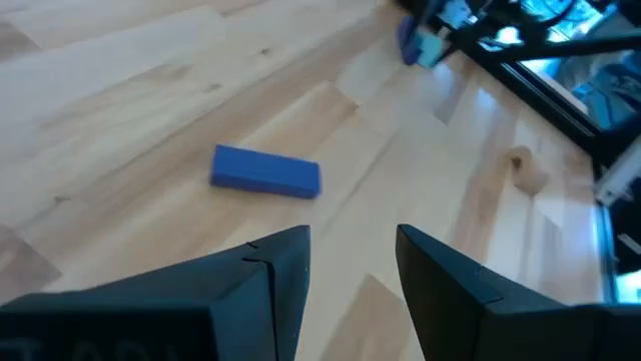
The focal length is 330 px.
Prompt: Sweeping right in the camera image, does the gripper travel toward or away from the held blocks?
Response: Toward

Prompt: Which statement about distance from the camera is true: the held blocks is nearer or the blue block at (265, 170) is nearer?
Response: The blue block is nearer

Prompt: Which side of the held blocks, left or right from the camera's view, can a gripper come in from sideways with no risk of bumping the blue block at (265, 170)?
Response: Right

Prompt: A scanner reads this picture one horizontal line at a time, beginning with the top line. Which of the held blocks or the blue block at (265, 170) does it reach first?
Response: The held blocks

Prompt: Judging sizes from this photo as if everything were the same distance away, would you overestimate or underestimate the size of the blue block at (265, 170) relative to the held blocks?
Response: Overestimate

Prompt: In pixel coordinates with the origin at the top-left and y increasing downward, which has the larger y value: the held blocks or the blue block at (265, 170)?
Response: The blue block

